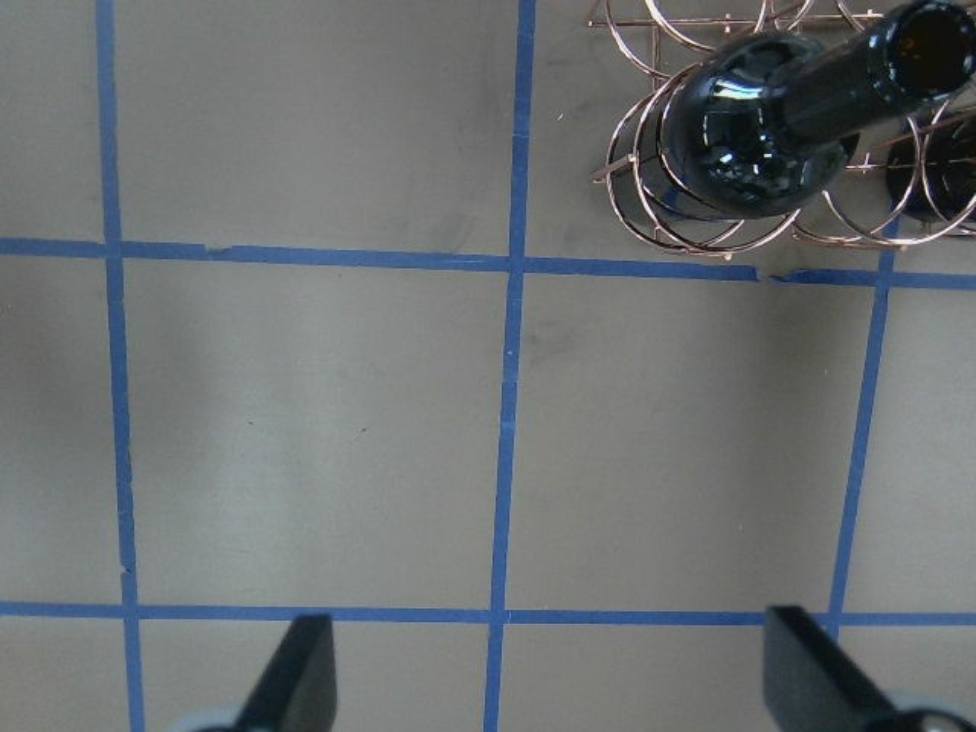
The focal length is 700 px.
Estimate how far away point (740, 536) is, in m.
0.482
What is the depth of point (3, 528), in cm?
45.6
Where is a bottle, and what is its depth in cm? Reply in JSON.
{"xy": [760, 125], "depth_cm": 25.6}
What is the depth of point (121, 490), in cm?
45.5
